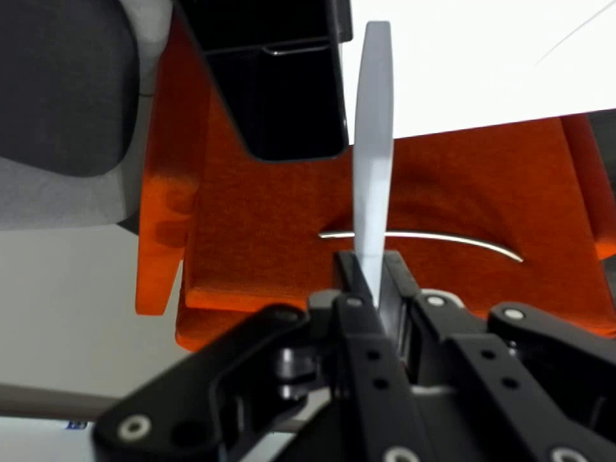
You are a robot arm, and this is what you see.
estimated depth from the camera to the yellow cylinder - Not in frame.
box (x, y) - (283, 110)
